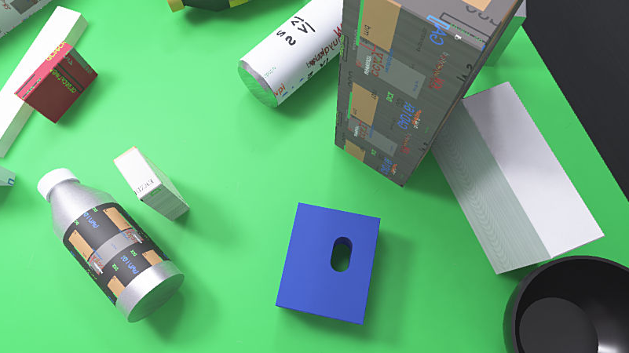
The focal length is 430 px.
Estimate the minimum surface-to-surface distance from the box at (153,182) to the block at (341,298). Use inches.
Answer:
3.9
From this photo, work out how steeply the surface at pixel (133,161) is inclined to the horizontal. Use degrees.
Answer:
0
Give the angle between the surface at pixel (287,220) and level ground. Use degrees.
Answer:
0
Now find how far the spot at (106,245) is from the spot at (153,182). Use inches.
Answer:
2.4
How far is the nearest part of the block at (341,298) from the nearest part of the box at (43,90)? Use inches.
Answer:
9.9
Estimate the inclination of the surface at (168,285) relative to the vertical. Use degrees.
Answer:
0
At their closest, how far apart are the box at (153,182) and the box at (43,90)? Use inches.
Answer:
4.8
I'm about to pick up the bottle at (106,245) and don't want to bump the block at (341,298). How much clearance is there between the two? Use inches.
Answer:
3.1
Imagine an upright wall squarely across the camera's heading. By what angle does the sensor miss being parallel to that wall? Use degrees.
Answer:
71
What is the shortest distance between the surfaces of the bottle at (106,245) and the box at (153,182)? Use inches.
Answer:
0.8
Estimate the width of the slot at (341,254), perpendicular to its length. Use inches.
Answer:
0.6
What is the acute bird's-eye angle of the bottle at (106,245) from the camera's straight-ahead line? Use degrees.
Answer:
43
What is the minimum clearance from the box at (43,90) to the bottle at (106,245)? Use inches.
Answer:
2.7
